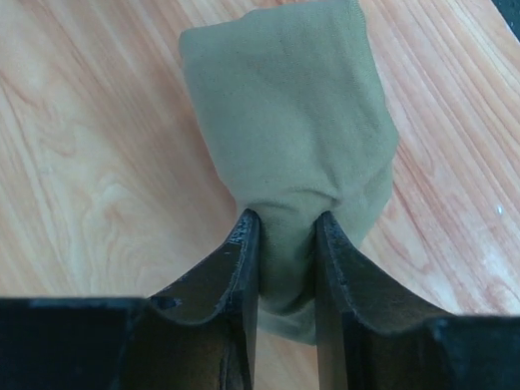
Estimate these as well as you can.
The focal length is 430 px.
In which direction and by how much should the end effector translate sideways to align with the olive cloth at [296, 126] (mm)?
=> Right 2 millimeters.
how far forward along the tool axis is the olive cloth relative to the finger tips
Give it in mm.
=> 8 millimeters.
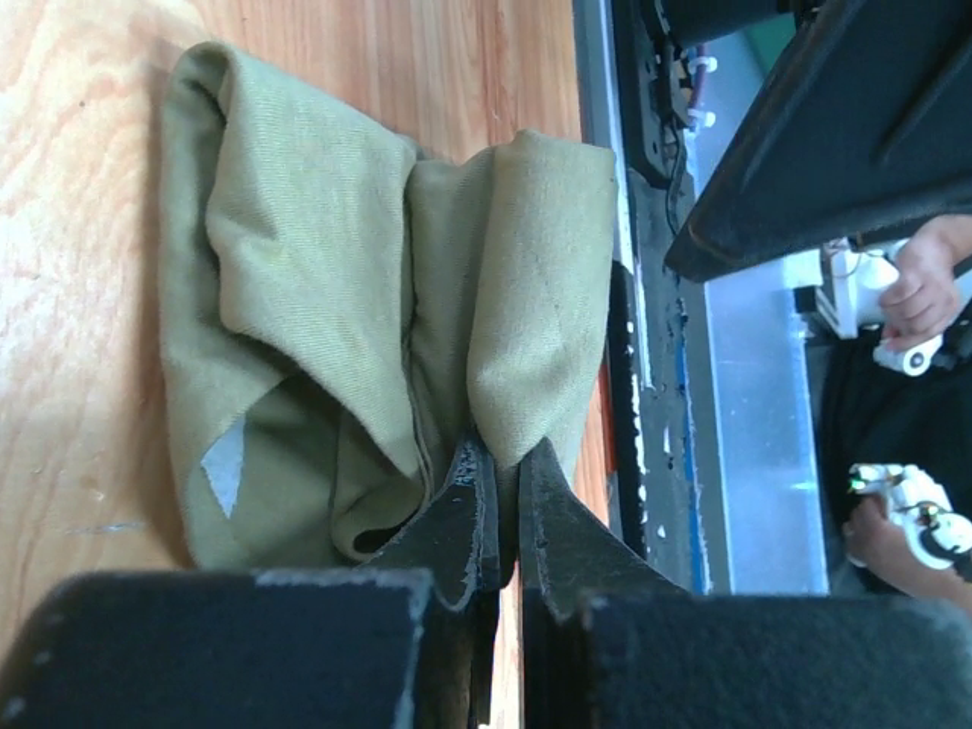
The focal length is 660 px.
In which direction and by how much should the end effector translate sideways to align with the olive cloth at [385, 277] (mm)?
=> Left 24 millimeters.
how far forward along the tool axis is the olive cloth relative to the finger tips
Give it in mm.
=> 13 millimeters.
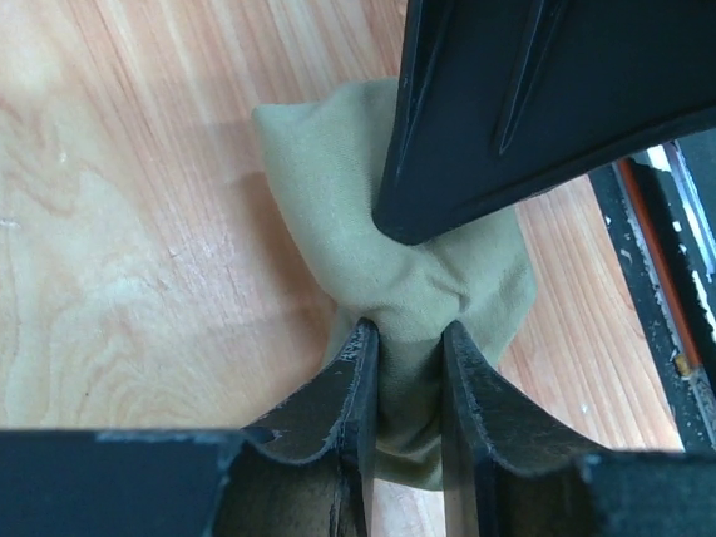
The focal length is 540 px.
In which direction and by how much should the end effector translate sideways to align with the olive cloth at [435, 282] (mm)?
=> Right 6 millimeters.
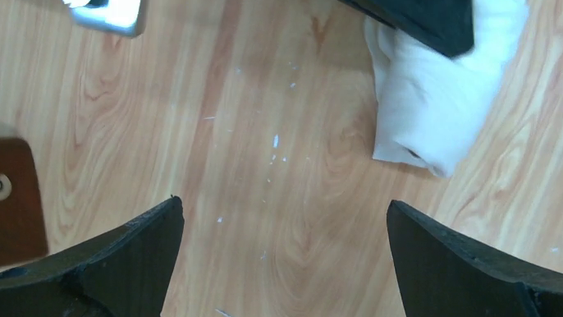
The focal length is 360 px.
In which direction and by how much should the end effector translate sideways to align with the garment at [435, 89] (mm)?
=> Right 71 millimeters.
